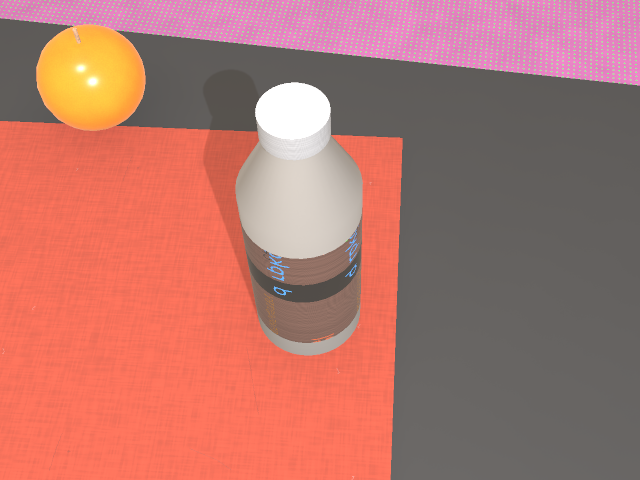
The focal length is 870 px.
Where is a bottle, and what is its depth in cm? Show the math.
Location: (301, 223)
Opposite edges: (240, 219), (361, 219)
Apparent span = 361 - 240 = 121 px
Real span ≈ 5.4 cm
Distance = focal length * real span / apparent span = 870 * 5.4 / 121 = 38.8 cm
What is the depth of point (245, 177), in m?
0.377
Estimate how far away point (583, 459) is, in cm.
43.4
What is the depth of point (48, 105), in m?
0.529
